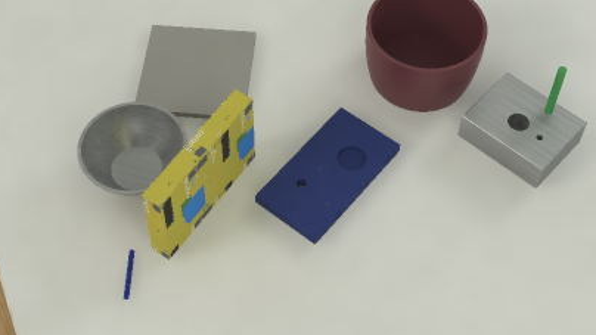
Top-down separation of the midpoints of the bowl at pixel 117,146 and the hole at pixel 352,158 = 6 inches
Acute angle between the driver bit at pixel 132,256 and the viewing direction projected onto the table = 0 deg
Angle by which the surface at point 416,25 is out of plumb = 11 deg
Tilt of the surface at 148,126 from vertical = 34 deg
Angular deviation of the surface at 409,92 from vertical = 6 deg
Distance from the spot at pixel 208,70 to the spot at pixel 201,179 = 6 inches
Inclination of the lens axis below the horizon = 57 deg
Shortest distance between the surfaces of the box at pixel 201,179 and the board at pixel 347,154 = 1 inch
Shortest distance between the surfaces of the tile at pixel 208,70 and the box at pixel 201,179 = 1 inch
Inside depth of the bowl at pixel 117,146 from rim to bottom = 1 inch
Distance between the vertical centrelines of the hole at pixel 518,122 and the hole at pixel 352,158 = 5 inches
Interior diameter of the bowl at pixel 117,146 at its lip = 3 inches
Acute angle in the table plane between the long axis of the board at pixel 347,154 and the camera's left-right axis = 51 deg
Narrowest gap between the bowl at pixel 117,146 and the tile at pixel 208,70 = 1 inch
